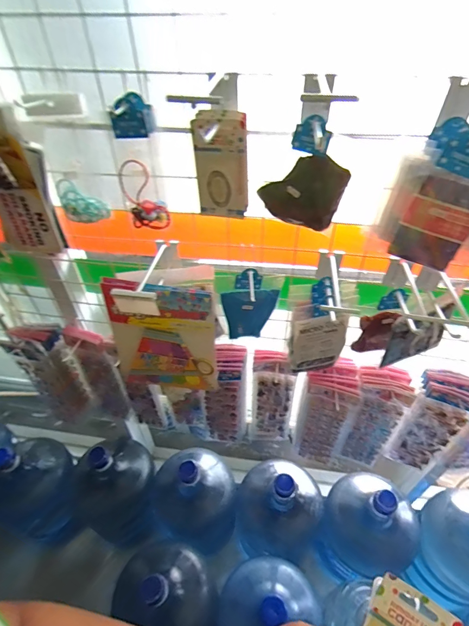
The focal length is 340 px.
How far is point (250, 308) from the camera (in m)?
0.637
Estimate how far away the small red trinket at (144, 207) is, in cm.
50.4
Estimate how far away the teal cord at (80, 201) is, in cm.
54.1
